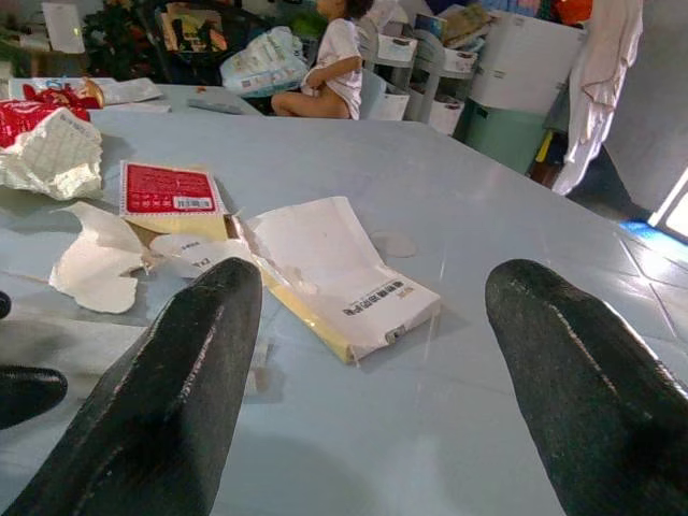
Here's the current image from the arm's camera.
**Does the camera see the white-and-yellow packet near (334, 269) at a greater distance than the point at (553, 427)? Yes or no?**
Yes.

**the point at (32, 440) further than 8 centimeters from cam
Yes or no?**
Yes.

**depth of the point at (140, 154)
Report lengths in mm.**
That's 491 millimeters.

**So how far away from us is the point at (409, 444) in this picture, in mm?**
Estimated at 242 millimeters.

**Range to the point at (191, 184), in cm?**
Around 42.8 centimeters.

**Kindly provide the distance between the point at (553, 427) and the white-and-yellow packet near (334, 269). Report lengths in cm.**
They're about 29.3 centimeters apart.

